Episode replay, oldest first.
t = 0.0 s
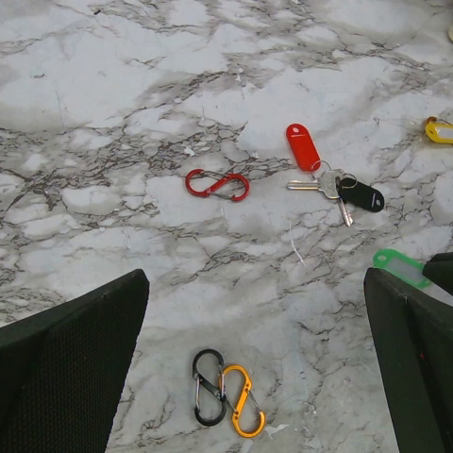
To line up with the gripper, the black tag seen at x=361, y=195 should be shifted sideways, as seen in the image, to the left.
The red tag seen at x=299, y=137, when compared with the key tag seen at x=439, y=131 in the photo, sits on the left.
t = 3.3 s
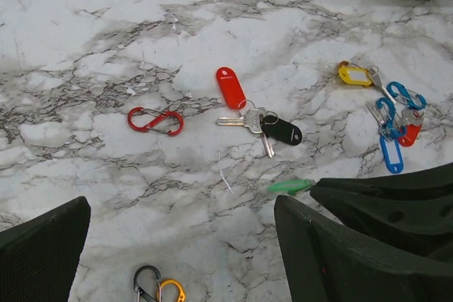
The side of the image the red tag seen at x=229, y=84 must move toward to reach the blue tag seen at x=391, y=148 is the right.
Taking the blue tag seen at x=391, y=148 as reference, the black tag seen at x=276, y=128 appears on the left side in the photo.
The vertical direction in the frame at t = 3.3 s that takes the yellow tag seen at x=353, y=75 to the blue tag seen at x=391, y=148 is down.
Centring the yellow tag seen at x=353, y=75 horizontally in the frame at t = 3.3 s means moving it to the left.
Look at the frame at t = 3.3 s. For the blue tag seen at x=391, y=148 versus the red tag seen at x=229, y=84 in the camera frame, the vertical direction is down.
